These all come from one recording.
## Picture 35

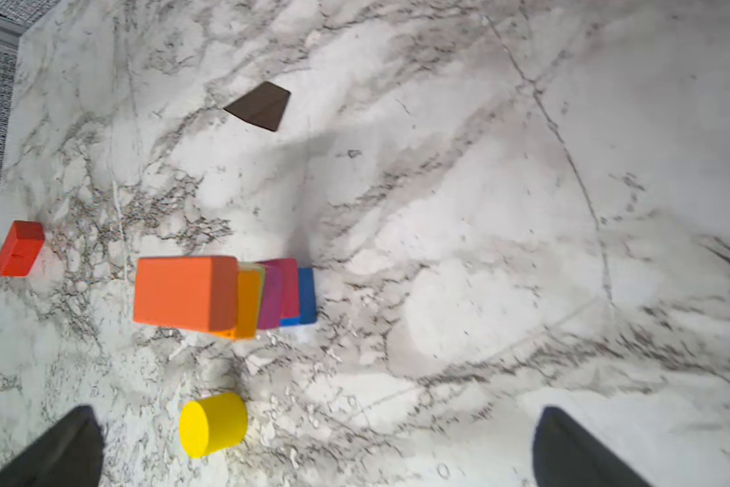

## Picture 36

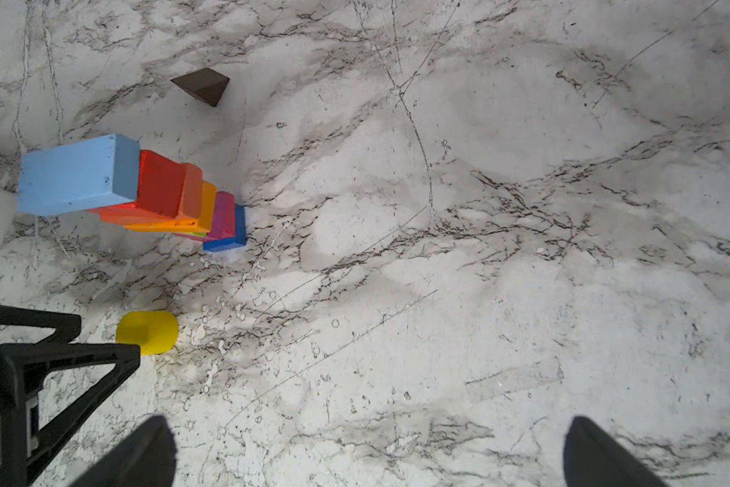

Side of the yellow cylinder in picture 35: left.
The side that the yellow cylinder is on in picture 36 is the left.
